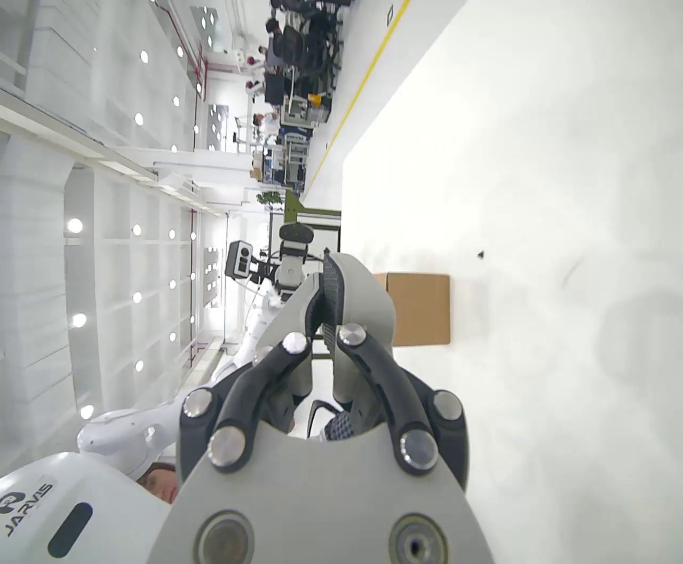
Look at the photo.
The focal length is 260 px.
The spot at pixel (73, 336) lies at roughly 381.0 cm from the camera.
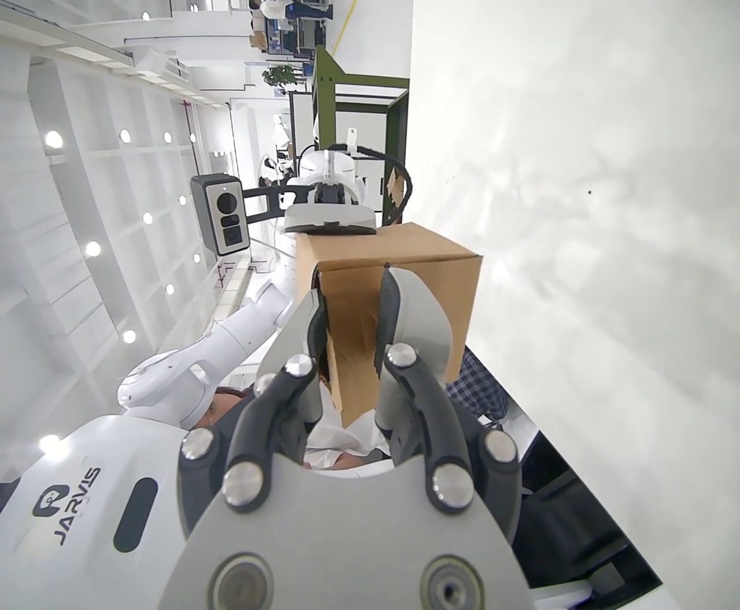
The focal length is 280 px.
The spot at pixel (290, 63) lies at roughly 428.9 cm from the camera.
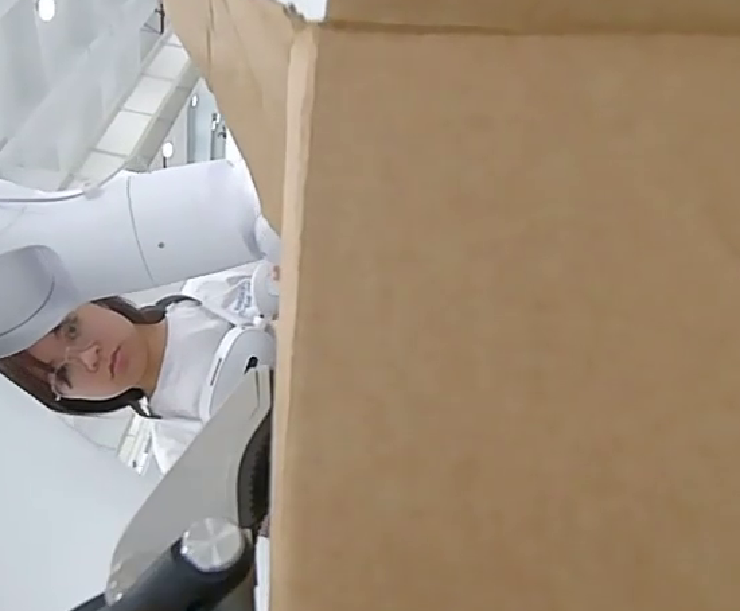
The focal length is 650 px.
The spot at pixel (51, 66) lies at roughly 560.7 cm from the camera.
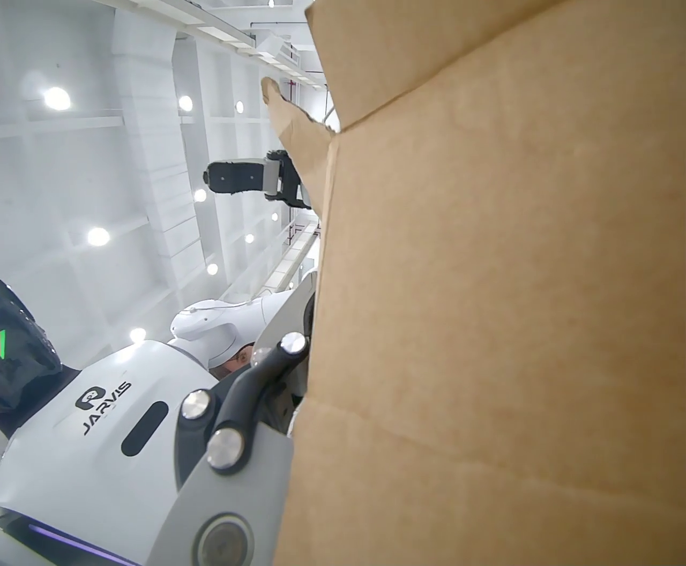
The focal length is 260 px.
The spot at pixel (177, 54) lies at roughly 396.2 cm from the camera.
